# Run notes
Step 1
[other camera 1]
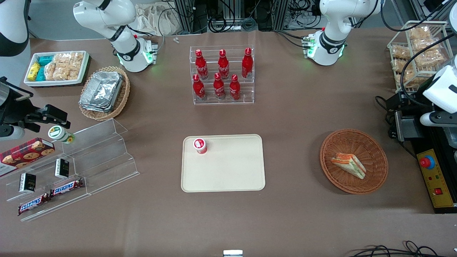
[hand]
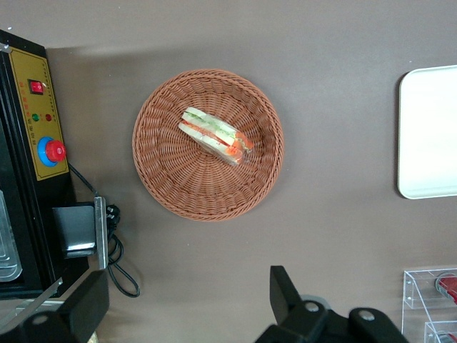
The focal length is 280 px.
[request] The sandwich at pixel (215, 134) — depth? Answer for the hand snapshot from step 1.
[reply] 476 millimeters
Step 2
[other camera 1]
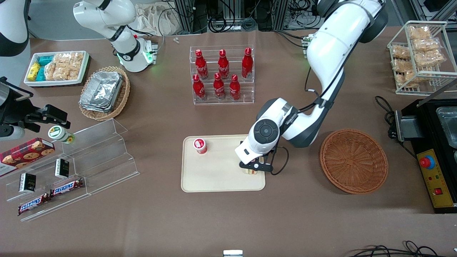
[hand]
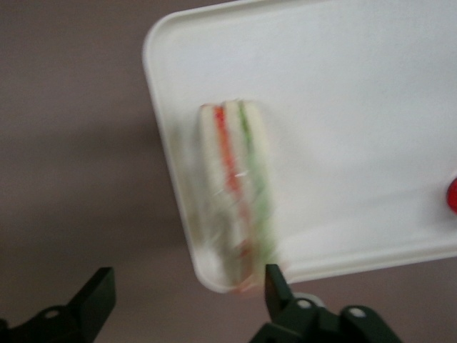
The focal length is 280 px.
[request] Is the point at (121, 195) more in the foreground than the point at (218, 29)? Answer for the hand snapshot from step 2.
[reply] no
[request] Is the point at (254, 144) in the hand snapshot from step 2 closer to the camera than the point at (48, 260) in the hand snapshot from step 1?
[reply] yes
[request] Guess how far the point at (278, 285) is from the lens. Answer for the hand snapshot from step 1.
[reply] 126 millimeters
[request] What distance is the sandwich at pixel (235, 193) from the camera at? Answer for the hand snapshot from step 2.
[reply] 249 millimeters
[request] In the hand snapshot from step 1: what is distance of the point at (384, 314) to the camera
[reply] 98 millimeters
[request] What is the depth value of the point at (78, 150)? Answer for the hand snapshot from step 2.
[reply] 258 millimeters
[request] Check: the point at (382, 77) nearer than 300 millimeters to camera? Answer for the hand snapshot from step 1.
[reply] no
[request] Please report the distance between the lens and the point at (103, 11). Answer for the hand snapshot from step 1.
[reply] 546 millimeters
